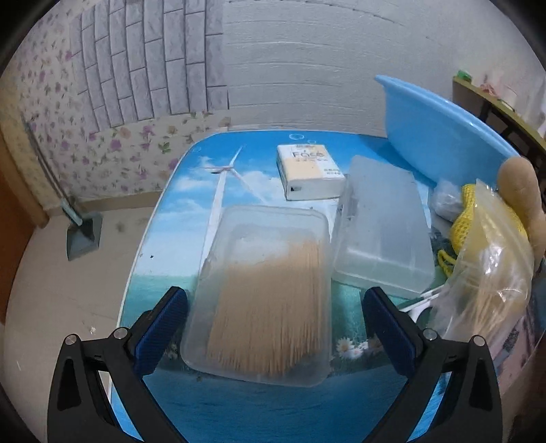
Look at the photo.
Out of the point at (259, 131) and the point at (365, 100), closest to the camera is the point at (259, 131).
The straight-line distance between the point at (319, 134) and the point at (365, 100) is 21.6in.
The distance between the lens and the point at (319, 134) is 10.3in.
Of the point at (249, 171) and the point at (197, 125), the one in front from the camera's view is the point at (249, 171).
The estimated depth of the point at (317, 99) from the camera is 24.1in.
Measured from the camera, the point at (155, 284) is 4.6in away.
